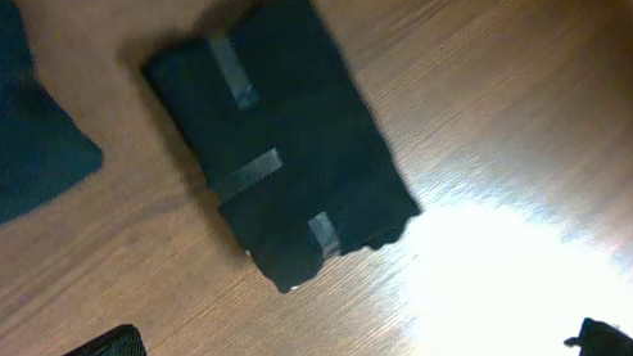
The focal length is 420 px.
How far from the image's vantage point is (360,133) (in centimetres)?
27.7

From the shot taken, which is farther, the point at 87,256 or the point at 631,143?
the point at 631,143

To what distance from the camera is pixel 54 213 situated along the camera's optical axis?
0.30 metres

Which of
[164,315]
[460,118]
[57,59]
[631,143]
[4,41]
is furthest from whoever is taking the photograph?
[631,143]

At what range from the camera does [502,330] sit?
0.37 meters

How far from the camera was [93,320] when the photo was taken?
30.8 cm

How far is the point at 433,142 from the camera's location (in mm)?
343

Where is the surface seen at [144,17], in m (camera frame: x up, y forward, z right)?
(0.111, 0.300, -0.118)

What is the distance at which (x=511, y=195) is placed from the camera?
14.16 inches

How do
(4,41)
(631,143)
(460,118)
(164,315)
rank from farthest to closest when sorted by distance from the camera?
(631,143), (460,118), (164,315), (4,41)

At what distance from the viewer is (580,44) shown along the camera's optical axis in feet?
1.18

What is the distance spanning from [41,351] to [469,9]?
1.369ft

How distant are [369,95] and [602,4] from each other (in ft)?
0.77

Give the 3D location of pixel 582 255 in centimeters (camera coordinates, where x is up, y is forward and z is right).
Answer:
(-7.4, 37.7, 25.5)

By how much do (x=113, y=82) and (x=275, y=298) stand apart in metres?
0.20

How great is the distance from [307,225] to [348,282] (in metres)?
0.09

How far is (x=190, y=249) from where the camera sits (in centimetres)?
31.6

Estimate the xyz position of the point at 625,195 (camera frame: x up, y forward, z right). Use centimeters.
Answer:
(-1.7, 38.1, 30.0)

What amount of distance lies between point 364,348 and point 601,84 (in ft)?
1.05

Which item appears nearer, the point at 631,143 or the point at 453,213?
the point at 453,213

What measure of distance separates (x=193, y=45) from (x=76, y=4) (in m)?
0.09

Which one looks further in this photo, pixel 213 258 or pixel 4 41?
pixel 213 258

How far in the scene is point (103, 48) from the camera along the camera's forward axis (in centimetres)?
29.7
